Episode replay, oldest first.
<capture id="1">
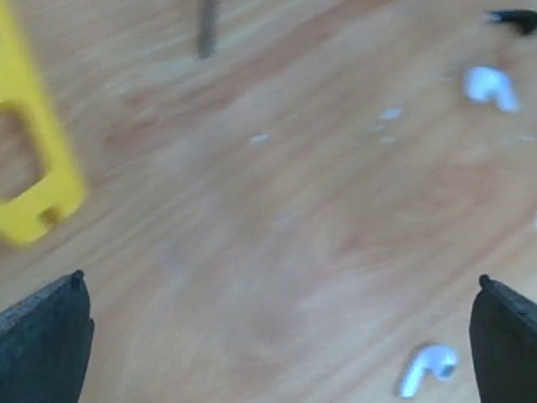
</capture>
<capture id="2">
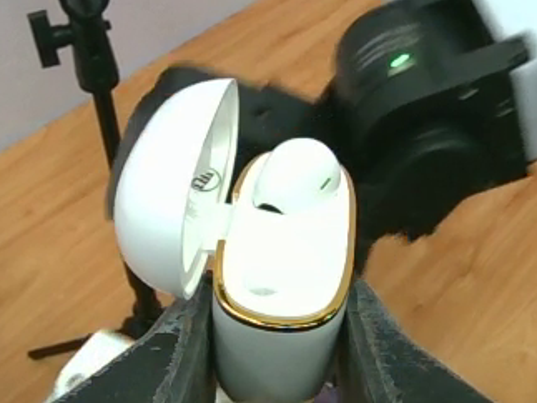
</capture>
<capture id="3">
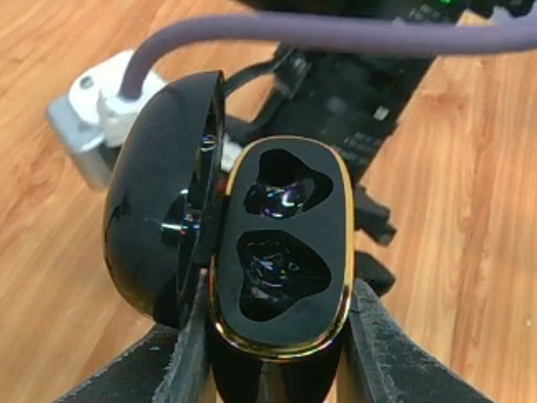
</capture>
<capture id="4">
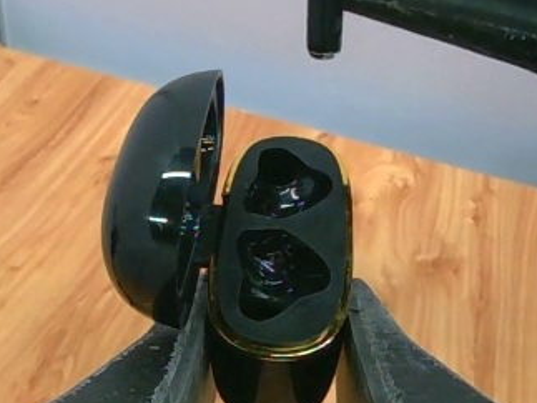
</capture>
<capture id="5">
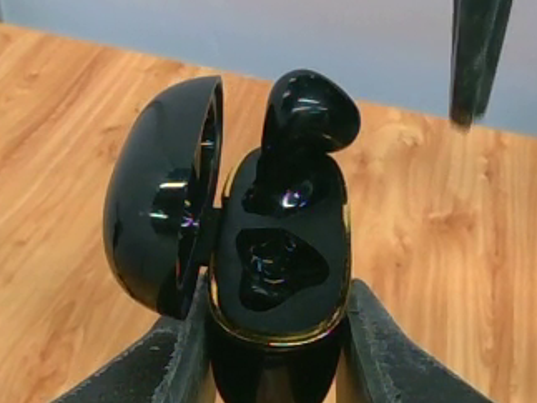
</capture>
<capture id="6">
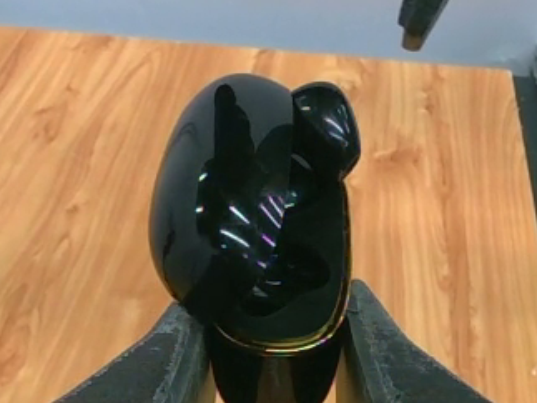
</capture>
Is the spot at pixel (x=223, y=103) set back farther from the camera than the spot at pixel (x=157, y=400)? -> Yep
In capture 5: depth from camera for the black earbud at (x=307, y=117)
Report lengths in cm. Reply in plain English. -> Depth: 13.0 cm.
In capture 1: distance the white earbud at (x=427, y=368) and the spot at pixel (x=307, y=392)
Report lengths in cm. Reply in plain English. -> Around 6.0 cm, point to point.
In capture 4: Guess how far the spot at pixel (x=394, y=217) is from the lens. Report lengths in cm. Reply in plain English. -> Around 68.0 cm.
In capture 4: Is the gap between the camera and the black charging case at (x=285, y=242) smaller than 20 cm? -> Yep
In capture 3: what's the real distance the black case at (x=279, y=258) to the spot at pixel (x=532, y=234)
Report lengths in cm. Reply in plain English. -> 47.4 cm
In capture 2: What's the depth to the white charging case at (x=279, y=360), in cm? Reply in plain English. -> Roughly 11.3 cm from the viewpoint.
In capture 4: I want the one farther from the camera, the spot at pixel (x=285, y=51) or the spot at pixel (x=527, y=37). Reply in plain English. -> the spot at pixel (x=285, y=51)
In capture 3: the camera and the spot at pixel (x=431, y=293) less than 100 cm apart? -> Yep
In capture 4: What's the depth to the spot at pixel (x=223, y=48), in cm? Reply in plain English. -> Somewhere near 82.1 cm.
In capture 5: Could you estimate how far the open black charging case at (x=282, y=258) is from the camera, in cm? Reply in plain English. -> Around 11.8 cm.
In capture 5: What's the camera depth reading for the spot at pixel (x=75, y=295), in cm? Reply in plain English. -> Roughly 53.4 cm from the viewpoint.
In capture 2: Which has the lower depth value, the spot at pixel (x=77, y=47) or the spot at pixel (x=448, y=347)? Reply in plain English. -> Should be the spot at pixel (x=77, y=47).
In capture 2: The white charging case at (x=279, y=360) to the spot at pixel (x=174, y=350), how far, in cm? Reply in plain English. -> 1.9 cm or so.
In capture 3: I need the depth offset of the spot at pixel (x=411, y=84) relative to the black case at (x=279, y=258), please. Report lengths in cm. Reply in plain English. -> About 18.5 cm further away.
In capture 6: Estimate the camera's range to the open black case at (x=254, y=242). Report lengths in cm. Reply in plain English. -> 11.0 cm.
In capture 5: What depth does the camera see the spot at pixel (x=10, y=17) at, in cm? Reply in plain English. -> Roughly 88.3 cm.
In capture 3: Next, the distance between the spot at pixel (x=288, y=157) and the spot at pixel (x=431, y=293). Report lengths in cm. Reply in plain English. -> Roughly 37.9 cm in a straight line.
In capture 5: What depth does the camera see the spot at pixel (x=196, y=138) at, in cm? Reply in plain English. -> It's roughly 11.7 cm from the lens.
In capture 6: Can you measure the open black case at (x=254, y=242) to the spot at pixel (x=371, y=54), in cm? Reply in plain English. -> I'd say 72.7 cm.
